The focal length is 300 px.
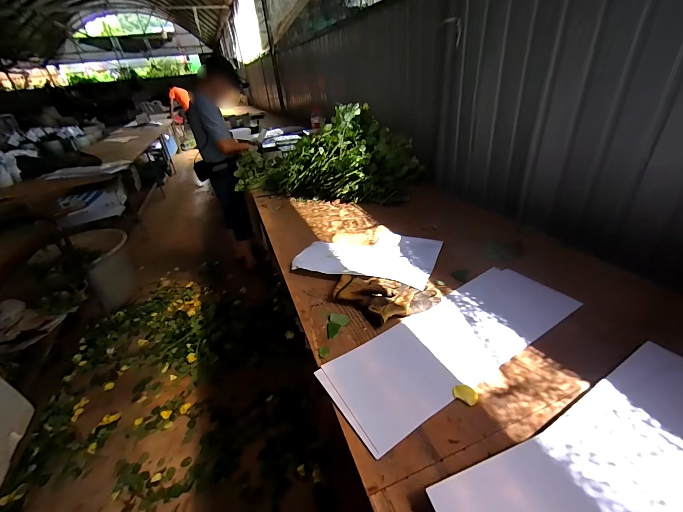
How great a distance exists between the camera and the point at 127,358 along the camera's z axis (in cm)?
185.1

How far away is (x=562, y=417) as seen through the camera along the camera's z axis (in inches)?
19.93

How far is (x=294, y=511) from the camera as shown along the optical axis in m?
1.097

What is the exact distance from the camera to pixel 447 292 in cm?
84.1

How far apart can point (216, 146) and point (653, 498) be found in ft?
7.206

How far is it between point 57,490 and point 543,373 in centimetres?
189.9

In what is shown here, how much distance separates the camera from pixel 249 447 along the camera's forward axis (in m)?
1.301

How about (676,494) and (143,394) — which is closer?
(676,494)

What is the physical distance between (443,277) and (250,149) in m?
1.524

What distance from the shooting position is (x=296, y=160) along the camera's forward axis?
5.367 ft

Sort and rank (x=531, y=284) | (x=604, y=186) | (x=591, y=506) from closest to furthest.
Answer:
(x=591, y=506), (x=531, y=284), (x=604, y=186)

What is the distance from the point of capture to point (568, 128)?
1.079 meters

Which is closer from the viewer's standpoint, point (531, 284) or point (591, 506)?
point (591, 506)

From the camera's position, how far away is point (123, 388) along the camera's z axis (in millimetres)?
1644

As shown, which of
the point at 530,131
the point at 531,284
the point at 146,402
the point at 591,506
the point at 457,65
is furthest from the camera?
the point at 146,402

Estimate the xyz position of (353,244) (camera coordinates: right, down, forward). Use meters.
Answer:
(0.044, -0.044, 1.116)

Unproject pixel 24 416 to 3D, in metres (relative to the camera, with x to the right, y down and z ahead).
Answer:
(-1.259, 0.639, 1.195)

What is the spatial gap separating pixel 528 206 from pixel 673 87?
1.767 ft

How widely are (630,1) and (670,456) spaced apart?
1.127 meters

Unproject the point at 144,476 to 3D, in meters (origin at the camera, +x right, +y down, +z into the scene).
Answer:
(-0.833, 0.935, 1.275)

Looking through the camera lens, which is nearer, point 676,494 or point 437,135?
point 676,494

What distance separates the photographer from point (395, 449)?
503mm

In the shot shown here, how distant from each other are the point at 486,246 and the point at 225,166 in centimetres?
172.6
